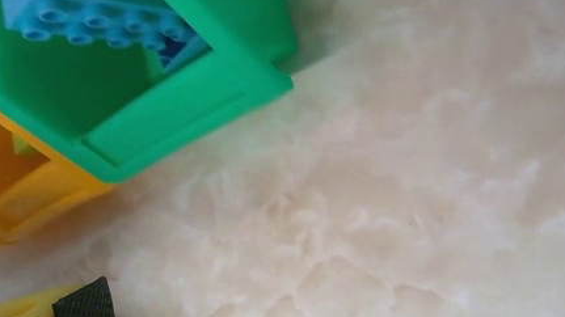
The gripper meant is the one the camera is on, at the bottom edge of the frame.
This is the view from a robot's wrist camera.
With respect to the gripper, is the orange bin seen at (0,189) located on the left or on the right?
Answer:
My answer: left.
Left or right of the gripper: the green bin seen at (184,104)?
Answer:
Left for the green bin seen at (184,104).
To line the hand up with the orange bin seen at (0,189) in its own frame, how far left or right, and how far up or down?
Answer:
You'd move 20.8 cm left and 9.8 cm down.
